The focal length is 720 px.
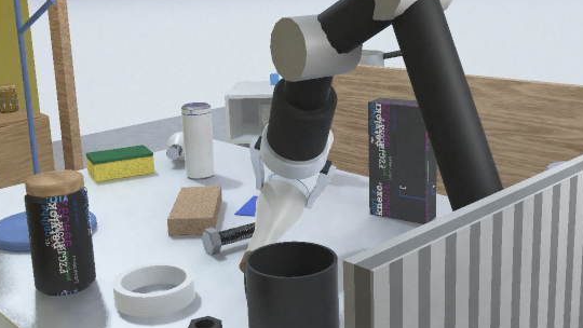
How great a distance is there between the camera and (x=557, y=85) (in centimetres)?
134.2

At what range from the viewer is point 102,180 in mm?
1305

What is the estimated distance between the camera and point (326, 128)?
779mm

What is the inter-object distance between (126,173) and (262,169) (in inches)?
19.93

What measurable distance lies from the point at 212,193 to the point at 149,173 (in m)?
0.25

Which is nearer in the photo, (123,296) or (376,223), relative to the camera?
(123,296)

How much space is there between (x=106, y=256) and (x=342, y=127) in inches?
35.67

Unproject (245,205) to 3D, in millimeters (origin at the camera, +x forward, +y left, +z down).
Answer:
(1144, 73, 66)

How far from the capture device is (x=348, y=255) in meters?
0.95

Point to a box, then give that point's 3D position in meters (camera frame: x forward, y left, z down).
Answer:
(401,162), at (1.039, -0.157, -0.003)

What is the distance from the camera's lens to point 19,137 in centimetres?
253.7

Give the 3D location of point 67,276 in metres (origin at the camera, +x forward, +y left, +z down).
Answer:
(0.846, 0.264, 0.133)

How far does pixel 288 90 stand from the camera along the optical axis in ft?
2.45

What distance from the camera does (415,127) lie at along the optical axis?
1012mm

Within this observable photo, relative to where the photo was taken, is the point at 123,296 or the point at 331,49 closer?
the point at 331,49

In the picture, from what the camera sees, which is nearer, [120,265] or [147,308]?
[147,308]

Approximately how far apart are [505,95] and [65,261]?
0.93m

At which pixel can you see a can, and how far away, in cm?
[198,140], 127.3 cm

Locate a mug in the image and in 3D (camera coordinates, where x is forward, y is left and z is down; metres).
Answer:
[293, 314], at (0.636, -0.001, 0.131)

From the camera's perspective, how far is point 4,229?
1.04 meters
